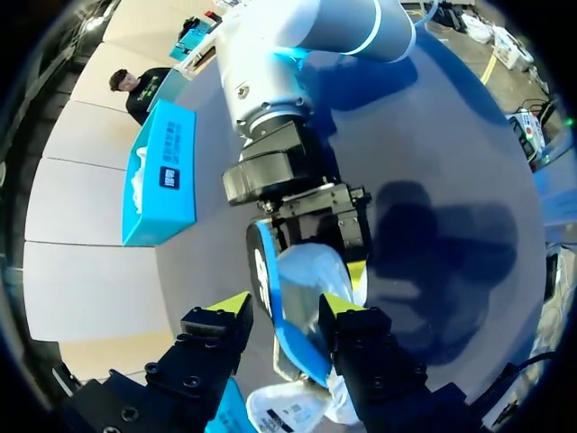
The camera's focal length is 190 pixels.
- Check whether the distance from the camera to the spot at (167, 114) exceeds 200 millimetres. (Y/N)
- Y.
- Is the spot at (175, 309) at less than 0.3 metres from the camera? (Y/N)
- N.
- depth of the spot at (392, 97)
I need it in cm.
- About 20.1 centimetres.
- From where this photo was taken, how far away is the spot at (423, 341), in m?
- About 0.162 metres.
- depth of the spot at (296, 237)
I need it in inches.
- About 10.8 inches.
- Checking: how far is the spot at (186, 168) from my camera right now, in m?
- About 0.426 metres.
